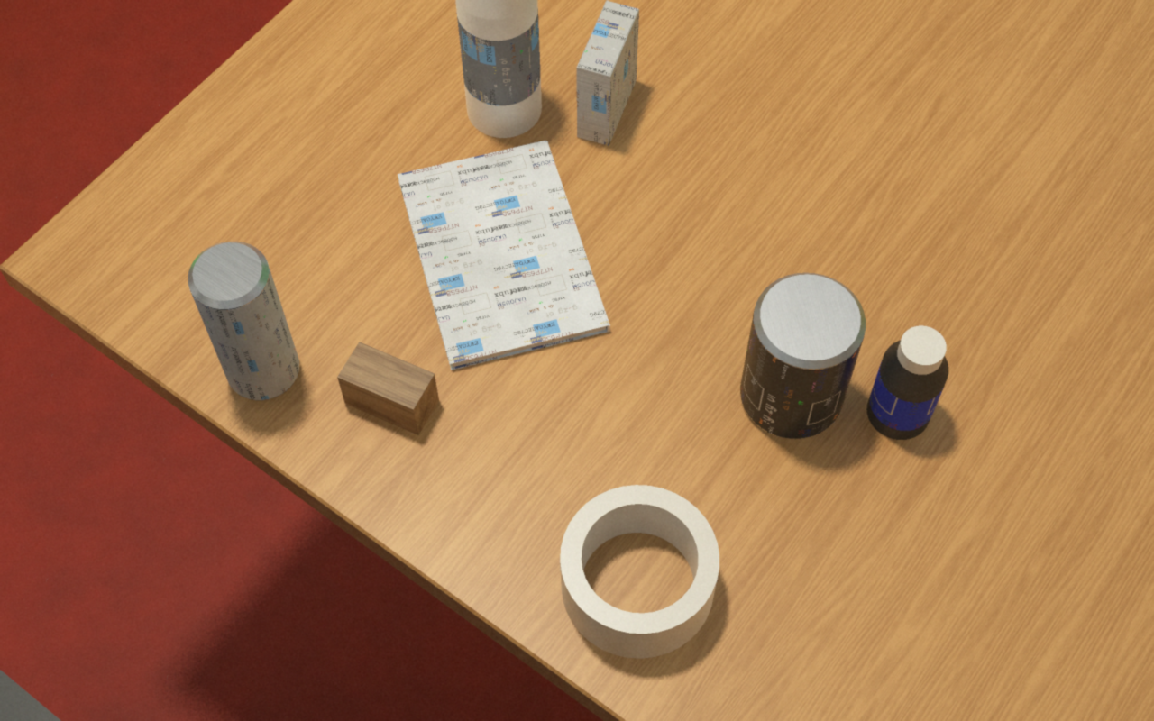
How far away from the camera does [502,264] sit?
3.836 feet

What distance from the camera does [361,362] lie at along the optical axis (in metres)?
1.09

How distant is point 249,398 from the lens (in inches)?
44.06

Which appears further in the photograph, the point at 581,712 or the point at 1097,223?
the point at 581,712

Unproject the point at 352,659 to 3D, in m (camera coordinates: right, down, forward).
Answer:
(-0.251, 0.334, 1.751)

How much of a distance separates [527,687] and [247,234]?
73.5 cm

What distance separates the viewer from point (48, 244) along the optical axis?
1.19 meters

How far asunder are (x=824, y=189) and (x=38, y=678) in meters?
1.07

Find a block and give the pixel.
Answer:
(389,387)

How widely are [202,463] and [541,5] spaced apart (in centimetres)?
81.8

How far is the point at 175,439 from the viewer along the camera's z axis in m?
1.89

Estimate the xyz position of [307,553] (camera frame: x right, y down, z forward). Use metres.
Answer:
(-0.312, 0.224, 1.813)

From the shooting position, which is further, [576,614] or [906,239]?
[906,239]

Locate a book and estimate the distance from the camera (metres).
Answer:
(501, 255), 1.173 metres

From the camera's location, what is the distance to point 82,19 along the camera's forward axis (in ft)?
7.26

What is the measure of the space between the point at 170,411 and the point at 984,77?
1.08 metres

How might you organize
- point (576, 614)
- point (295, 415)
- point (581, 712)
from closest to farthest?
point (576, 614) < point (295, 415) < point (581, 712)

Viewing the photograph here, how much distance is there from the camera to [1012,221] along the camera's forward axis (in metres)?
1.20

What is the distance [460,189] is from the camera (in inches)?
47.36
